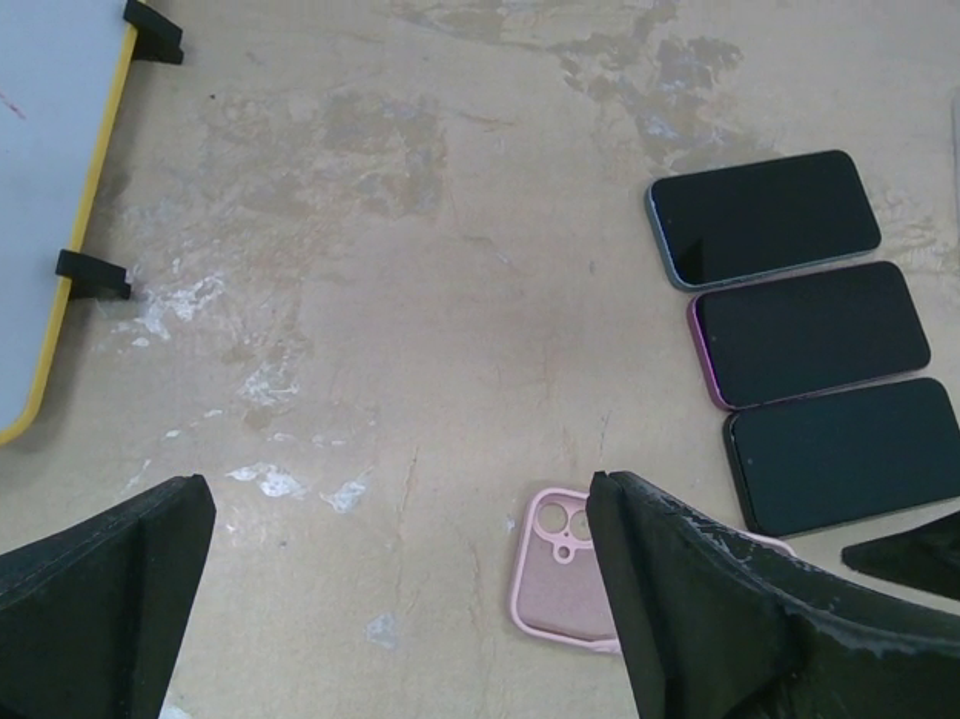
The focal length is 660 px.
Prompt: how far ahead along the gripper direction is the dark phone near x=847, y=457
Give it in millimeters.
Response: 135mm.

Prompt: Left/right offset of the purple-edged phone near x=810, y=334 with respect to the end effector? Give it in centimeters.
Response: Right by 22.6cm.

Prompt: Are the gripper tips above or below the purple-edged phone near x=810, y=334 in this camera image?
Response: Below.

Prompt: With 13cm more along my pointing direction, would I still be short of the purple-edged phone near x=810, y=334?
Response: Yes.

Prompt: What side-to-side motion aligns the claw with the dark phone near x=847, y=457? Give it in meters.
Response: Right by 0.240m.

